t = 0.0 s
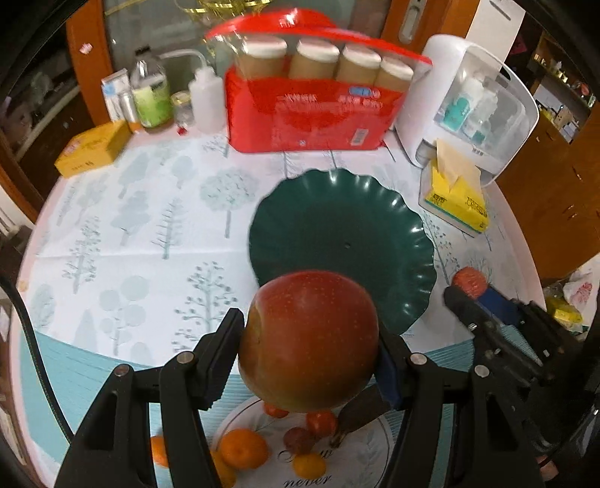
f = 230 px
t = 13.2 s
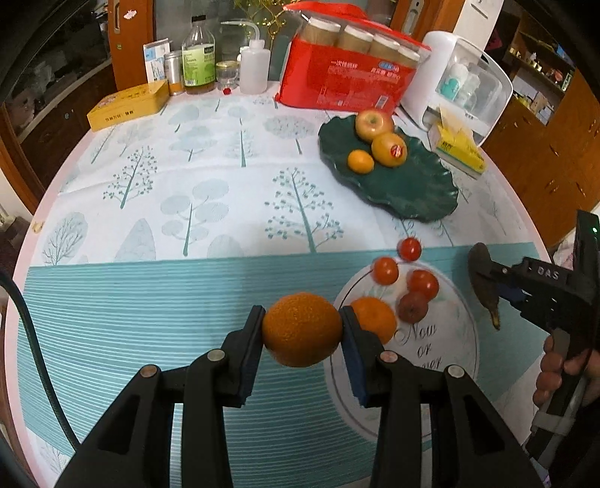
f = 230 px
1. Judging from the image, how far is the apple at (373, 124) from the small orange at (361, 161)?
approximately 9.5cm
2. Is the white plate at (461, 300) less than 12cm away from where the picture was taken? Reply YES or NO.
NO
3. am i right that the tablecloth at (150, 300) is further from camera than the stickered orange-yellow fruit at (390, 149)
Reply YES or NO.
NO
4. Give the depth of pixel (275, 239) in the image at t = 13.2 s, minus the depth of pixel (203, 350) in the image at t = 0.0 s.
15.6cm
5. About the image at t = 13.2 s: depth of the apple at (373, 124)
approximately 31.1cm
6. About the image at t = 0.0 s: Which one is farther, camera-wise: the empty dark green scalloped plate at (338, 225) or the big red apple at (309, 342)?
the empty dark green scalloped plate
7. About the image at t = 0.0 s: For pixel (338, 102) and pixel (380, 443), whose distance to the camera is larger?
pixel (338, 102)
